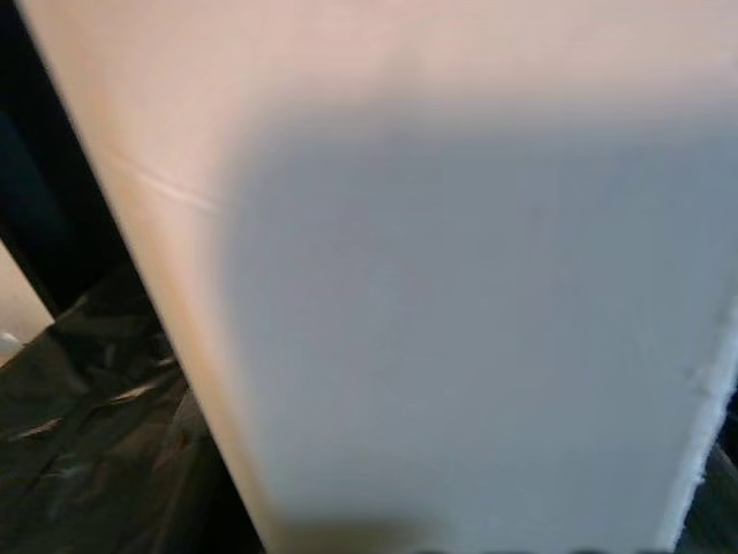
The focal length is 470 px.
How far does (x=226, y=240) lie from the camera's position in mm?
52

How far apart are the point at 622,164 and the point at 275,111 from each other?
1.38 inches

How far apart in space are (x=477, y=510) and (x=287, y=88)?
0.054m

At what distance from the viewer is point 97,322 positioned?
0.353 meters

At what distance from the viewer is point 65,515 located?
21.0cm

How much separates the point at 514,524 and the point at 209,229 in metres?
0.053

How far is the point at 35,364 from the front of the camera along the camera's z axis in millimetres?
318

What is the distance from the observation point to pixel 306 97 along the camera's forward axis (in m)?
0.044

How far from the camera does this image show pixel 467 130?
0.154 feet

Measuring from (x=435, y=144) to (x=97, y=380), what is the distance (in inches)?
12.17

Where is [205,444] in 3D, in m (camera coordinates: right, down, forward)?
(-0.021, 0.021, 0.058)

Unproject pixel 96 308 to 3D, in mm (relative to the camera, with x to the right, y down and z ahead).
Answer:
(-224, 24, 372)

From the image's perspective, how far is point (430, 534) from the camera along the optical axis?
0.061m

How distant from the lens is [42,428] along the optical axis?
25.9 cm

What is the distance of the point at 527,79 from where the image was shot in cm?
4.5

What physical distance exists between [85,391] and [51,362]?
5.9 centimetres

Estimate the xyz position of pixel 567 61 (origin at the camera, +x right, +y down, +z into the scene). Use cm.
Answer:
(1.8, -2.1, 4.4)
